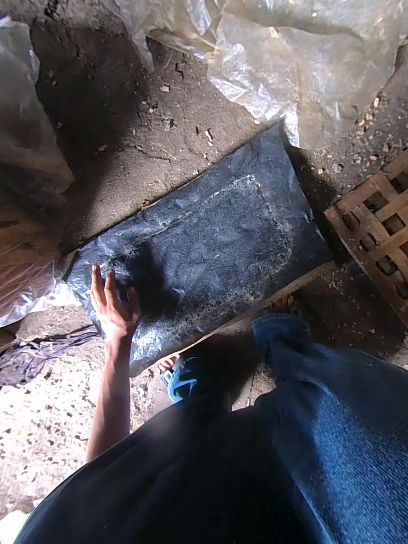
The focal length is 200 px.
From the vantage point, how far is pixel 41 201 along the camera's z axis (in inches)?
16.28

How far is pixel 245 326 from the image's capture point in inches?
20.80

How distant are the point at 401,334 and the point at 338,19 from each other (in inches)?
27.69

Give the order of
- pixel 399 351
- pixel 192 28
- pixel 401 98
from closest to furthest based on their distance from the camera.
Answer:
pixel 192 28, pixel 401 98, pixel 399 351

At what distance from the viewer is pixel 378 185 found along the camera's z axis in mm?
437

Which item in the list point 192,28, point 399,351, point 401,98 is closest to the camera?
point 192,28

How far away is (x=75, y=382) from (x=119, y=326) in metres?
0.30

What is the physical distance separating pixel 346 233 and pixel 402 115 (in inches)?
10.51

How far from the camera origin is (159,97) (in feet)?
1.37

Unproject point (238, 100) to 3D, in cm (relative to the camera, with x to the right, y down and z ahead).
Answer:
(7.1, -35.8, 40.9)

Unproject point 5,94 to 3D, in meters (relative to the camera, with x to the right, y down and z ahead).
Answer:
(-0.348, -0.311, 0.344)

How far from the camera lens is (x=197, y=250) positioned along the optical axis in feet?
1.50

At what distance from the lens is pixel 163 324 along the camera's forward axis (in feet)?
1.59

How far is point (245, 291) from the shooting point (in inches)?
18.29

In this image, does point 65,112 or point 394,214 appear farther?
point 394,214

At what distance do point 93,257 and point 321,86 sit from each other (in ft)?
1.96

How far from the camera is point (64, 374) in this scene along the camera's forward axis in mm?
536

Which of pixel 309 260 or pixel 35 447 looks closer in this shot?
pixel 309 260

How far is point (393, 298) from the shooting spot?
483 millimetres

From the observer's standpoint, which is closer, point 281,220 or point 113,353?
point 113,353

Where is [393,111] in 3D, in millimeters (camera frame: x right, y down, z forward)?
(407, -345, 420)

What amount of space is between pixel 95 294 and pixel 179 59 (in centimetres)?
51.4

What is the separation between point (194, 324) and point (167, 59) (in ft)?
1.89
